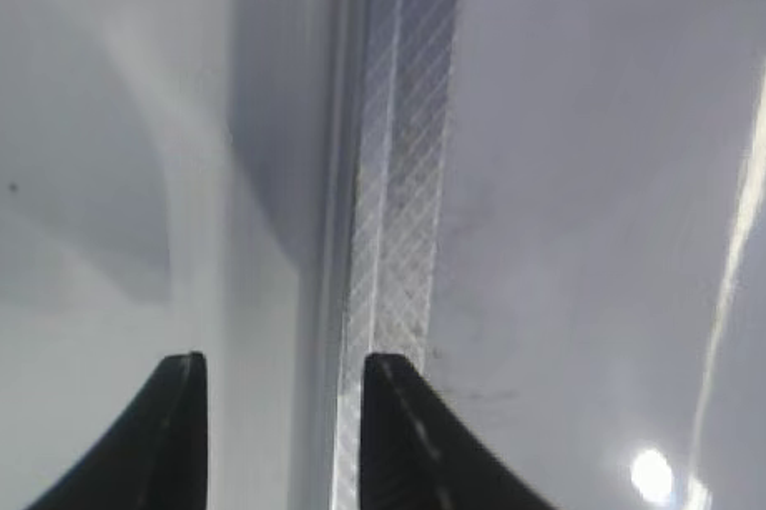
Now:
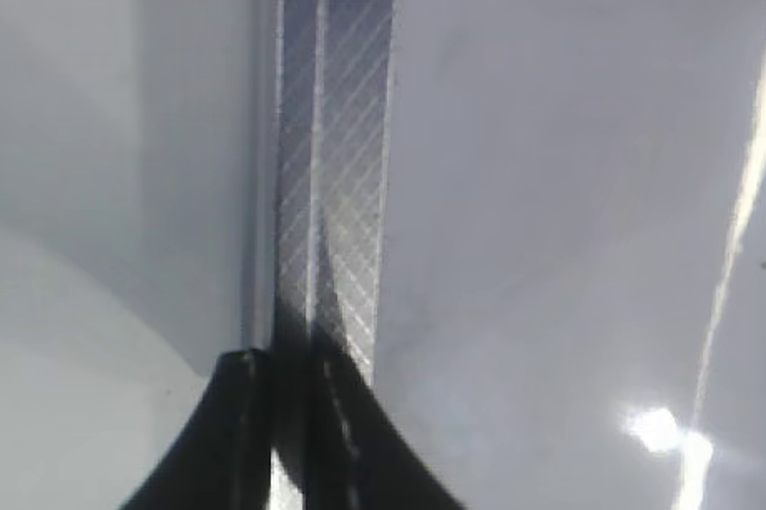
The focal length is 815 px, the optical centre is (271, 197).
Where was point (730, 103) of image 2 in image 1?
[752, 25]
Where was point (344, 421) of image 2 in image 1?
on the gripper
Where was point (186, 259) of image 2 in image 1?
[265, 152]
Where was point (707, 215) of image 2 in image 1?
[731, 129]
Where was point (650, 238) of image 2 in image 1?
[681, 149]
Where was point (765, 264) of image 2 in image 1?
out of view
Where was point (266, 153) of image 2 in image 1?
[343, 50]
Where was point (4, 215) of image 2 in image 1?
[107, 99]
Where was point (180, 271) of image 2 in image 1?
[259, 163]
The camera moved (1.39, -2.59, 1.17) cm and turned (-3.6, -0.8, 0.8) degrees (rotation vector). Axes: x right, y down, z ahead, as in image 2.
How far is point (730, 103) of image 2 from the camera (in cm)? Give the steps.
Same point in image 1: (752, 25)
Lens distortion: small
Without the rotation = (752, 25) rotated by (3.6, 0.8, -0.8) degrees = (772, -38)
Parallax in y = -38 − 103 = -141 px
Pixels from centre = -38 − 197 = -235 px
Depth = (focal length × move down − pixels from centre × move ahead) ÷ parallax = (815 × (-2.59) − (-235) × 1.17) ÷ (-141) = (-2110.85 − (-274.95)) ÷ (-141) = -1835.9 ÷ (-141) = 13.0 cm
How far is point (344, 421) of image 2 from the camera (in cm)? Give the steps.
Same point in image 1: it moves with the camera, so can't triangulate
Estimated depth ≈ 9.5 cm
